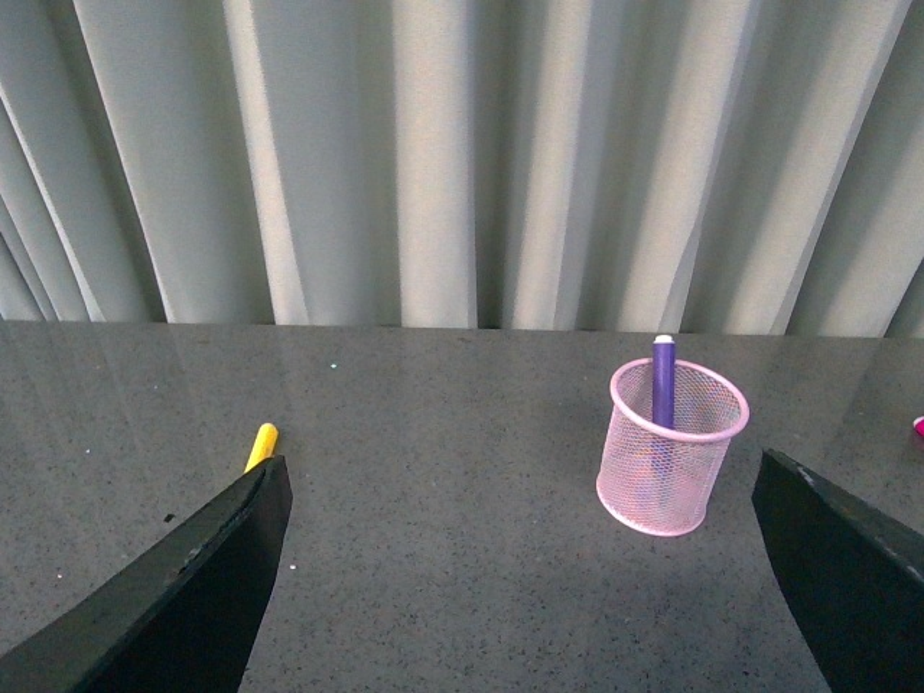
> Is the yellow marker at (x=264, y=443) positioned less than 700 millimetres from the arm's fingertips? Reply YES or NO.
YES.
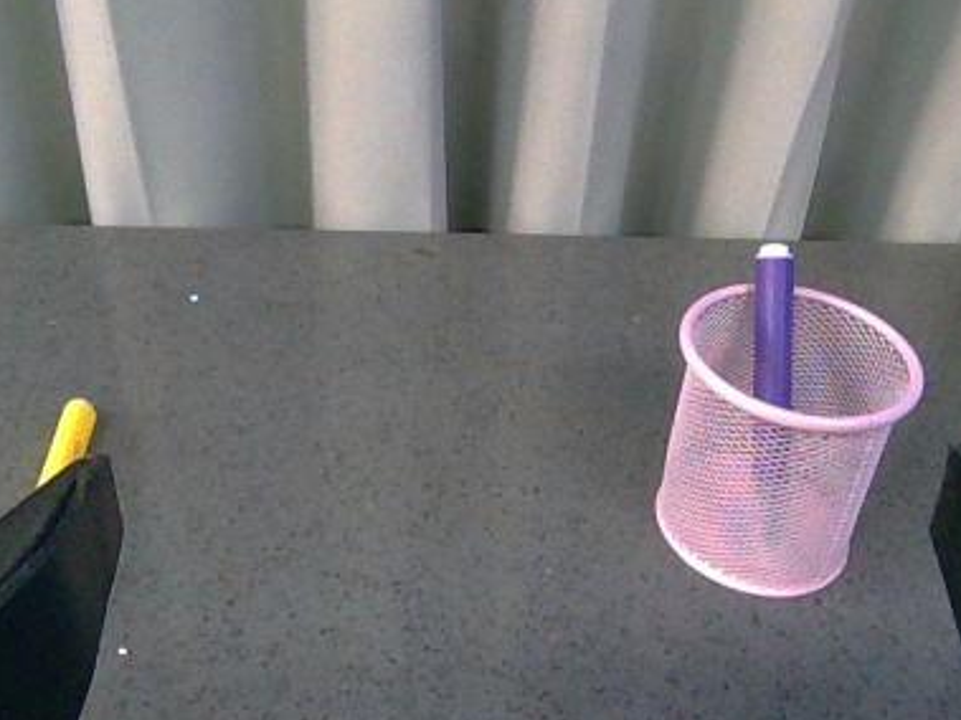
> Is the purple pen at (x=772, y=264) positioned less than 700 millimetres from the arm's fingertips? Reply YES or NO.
YES.
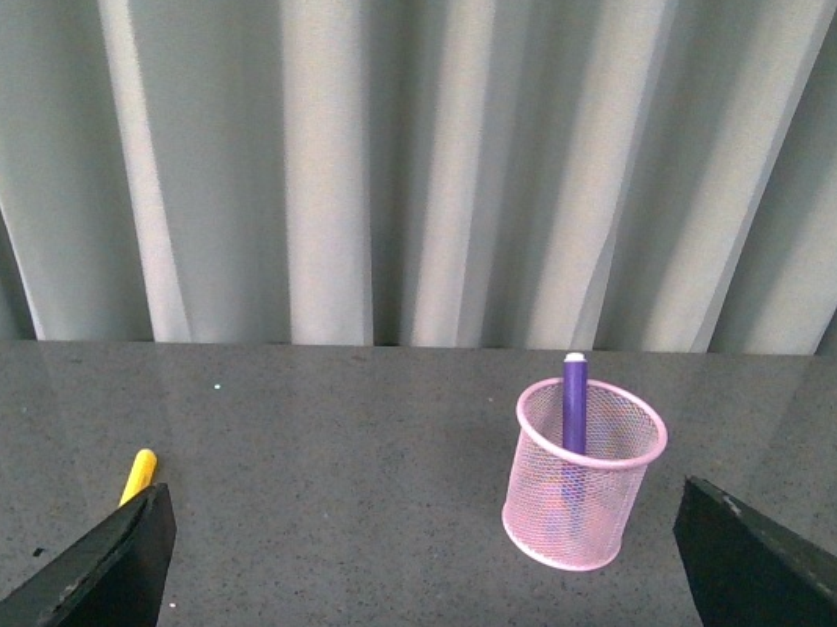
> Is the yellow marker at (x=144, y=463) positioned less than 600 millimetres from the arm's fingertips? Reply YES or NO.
YES.
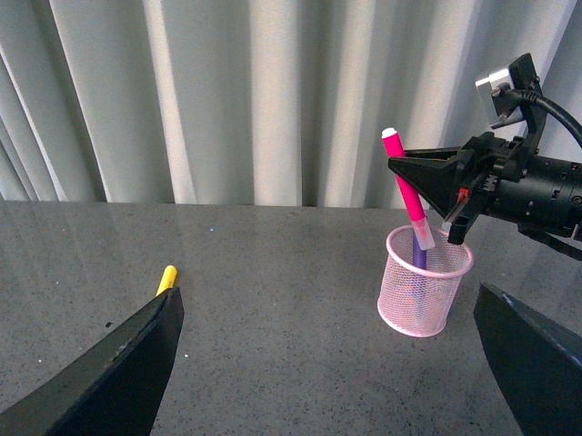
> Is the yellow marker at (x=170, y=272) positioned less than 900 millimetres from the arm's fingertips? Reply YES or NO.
YES.
